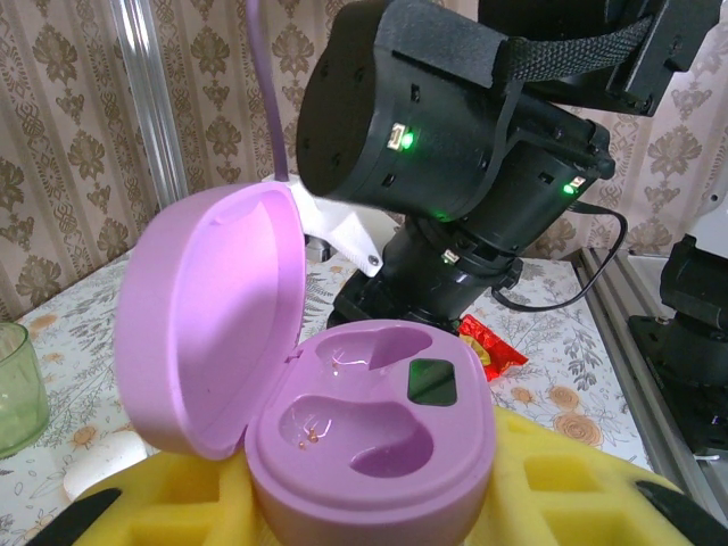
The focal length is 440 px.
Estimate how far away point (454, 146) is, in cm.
15.0
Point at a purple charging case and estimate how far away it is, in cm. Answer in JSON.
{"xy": [395, 463], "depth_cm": 6.7}
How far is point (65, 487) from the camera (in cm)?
31.7
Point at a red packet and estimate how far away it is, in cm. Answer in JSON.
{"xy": [498, 357], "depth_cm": 45.4}
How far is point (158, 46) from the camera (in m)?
0.717
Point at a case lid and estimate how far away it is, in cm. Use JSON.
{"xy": [213, 295], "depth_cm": 7.8}
